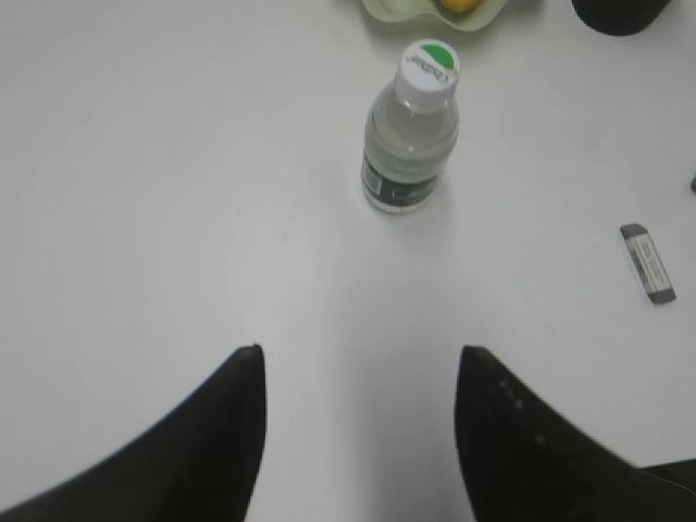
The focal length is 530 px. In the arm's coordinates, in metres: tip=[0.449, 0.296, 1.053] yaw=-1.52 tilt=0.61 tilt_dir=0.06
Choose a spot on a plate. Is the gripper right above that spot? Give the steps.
Plate: pixel (387, 15)
Going straight down, the gripper lands at: (354, 382)
Error right in the image ≈ 0.026 m
Error up in the image ≈ 0.287 m
Image right, in the arm's axes = (cos(yaw), sin(yaw)) = (cos(-1.52), sin(-1.52)) = (0.051, -0.999)
Image up, in the arm's axes = (-sin(yaw), cos(yaw)) = (0.999, 0.051)
Move = error right * image right + error up * image up = 0.026 * (0.051, -0.999) + 0.287 * (0.999, 0.051) = (0.288, -0.011) m
Target = tip + move = (0.449, 0.296) + (0.288, -0.011) = (0.737, 0.285) m
Length of the move = sqrt(0.288^2 + (-0.011)^2) = 0.288 m
Lined up (within 0.02 m)? 0.288 >= 0.02, so no
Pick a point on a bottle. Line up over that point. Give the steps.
Bottle: pixel (411, 129)
Going straight down, the gripper lands at: (354, 382)
Error right in the image ≈ 0.032 m
Error up in the image ≈ 0.143 m
Image right, in the arm's axes = (cos(yaw), sin(yaw)) = (cos(-1.52), sin(-1.52)) = (0.051, -0.999)
Image up, in the arm's axes = (-sin(yaw), cos(yaw)) = (0.999, 0.051)
Move = error right * image right + error up * image up = 0.032 * (0.051, -0.999) + 0.143 * (0.999, 0.051) = (0.144, -0.025) m
Target = tip + move = (0.449, 0.296) + (0.144, -0.025) = (0.593, 0.271) m
Length of the move = sqrt(0.144^2 + (-0.025)^2) = 0.146 m
Lined up before moving (within 0.02 m)? 0.146 >= 0.02, so no
